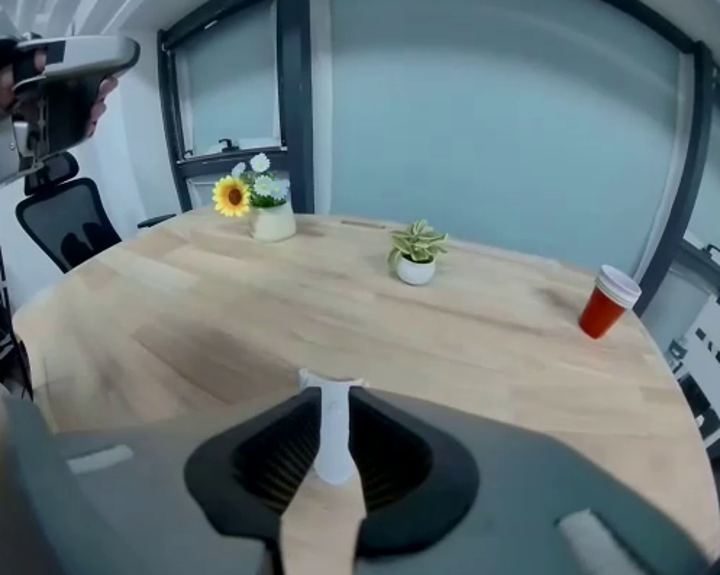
[request] Which of these is closer to the viewer: the surface at column 290, row 300 or the white tape measure seen at column 333, row 384?
[reply] The white tape measure seen at column 333, row 384.
[request] Looking at this photo, what's the depth of the surface at column 315, row 397, in centimeters?
[reply] 10.1 cm.
[request] whats closer to the camera the surface at column 497, row 273 or the surface at column 442, row 349
[reply] The surface at column 442, row 349.
[request] What's the spatial distance between the white tape measure seen at column 333, row 384 and the surface at column 370, row 126, in centimeters?
[reply] 87.6 cm.
[request] distance from camera to the surface at column 387, row 368, in centimeters?
[reply] 22.1 cm.
[request] Please give distance of the surface at column 315, row 397 from the surface at column 387, row 368. In centimeters, please.
[reply] 13.4 cm.
[request] Work out how far the surface at column 370, row 126 is from the camera's viewpoint. In centimeters, please.
[reply] 71.7 cm.
